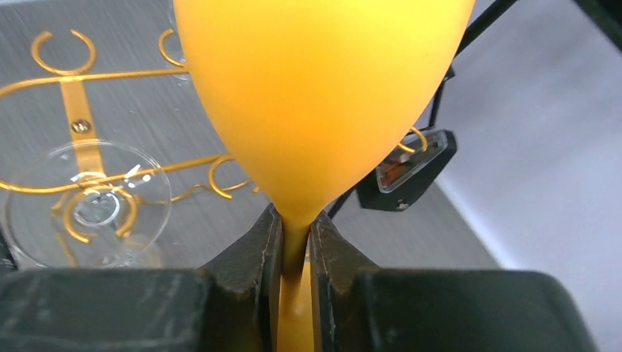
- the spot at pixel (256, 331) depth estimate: 6.2 cm
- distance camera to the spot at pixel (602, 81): 51.1 cm
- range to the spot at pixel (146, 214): 18.0 cm
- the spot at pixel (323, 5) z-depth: 6.3 cm
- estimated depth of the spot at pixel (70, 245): 16.3 cm
